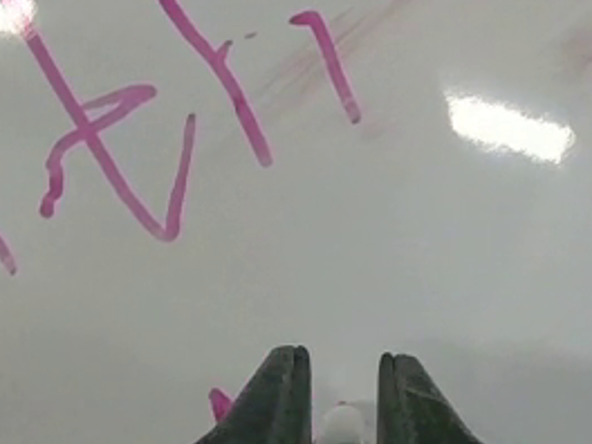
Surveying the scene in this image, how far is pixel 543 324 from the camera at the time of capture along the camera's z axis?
0.592ft

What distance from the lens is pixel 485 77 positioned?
6.95 inches

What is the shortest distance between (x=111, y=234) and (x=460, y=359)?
0.070m

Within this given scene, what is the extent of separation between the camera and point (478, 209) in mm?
179

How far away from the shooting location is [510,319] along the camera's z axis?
0.593 feet

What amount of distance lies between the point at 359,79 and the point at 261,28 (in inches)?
0.79

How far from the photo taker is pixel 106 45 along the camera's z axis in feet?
0.596

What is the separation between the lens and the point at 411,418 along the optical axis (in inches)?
4.30

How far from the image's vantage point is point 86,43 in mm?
182

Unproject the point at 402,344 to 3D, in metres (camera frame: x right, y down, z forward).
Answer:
(0.020, 0.023, 0.183)

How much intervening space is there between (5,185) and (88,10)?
3.6cm

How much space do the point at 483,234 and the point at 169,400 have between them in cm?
6.8

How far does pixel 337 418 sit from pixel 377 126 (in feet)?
0.180

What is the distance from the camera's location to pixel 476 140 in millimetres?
178

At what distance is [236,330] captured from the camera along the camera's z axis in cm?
18.5

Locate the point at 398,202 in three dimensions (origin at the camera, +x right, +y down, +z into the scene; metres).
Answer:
(0.019, -0.003, 0.180)

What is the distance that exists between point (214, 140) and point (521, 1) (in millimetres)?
61

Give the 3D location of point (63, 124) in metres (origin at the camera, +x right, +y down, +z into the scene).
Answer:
(-0.042, -0.018, 0.184)
